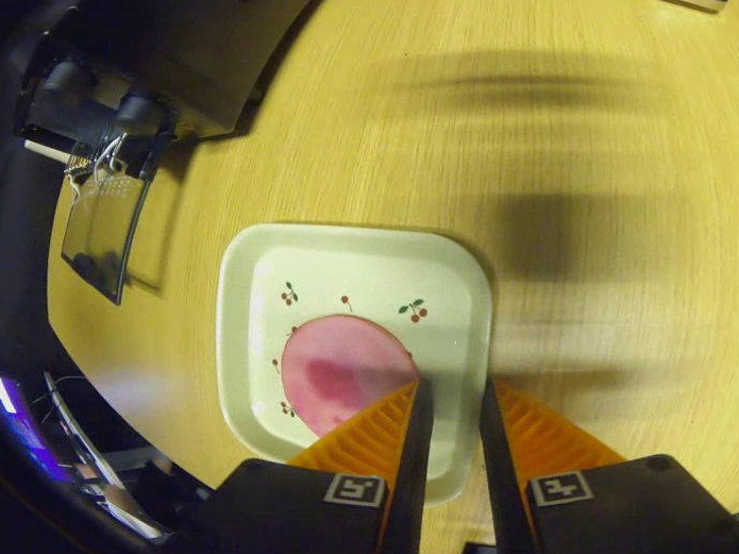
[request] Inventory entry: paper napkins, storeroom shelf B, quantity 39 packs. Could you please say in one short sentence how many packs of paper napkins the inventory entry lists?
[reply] The entry lists 39 packs of paper napkins.
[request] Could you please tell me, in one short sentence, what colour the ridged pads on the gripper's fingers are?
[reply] The ridged pads are orange.
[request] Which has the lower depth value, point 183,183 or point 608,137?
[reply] point 608,137
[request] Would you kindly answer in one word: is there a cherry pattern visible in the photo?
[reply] Yes
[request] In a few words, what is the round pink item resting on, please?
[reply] On a pale square dish.
